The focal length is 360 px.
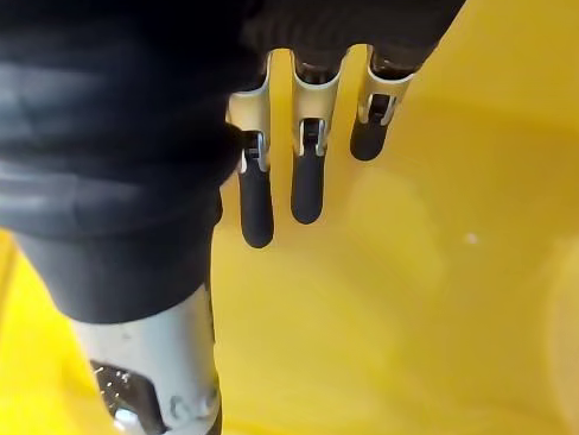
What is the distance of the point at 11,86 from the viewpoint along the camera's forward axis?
0.041 meters

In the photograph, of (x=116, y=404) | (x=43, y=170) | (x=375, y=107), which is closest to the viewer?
(x=43, y=170)

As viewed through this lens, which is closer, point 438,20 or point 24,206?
point 24,206

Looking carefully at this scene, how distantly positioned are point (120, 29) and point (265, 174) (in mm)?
96

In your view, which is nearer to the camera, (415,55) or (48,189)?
(48,189)

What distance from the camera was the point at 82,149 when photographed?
46 millimetres

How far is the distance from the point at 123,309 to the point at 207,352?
0.022m

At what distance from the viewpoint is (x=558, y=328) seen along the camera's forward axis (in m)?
0.194

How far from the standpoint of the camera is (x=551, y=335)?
0.193 m

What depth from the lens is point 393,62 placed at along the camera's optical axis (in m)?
0.101

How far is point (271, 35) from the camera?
62 millimetres

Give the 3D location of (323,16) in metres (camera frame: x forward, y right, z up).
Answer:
(0.063, 0.006, 0.035)

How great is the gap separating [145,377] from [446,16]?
0.093 metres

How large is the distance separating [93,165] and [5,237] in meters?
0.138

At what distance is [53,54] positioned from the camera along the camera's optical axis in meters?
0.040

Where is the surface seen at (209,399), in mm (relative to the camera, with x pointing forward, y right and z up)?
(80, -18, -42)

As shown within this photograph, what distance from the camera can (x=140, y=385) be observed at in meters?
0.069

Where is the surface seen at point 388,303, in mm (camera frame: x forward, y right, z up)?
(187, 50, -44)

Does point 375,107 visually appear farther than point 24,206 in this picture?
Yes

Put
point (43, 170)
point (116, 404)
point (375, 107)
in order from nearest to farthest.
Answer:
point (43, 170), point (116, 404), point (375, 107)

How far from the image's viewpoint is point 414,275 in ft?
0.621

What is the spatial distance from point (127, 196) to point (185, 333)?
0.099 feet

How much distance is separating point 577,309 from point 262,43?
0.219 meters
